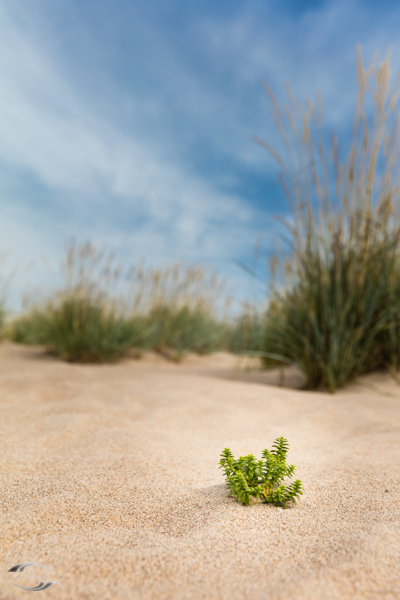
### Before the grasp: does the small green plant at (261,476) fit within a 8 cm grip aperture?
No.

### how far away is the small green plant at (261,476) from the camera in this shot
Estimated at 75.0 cm.

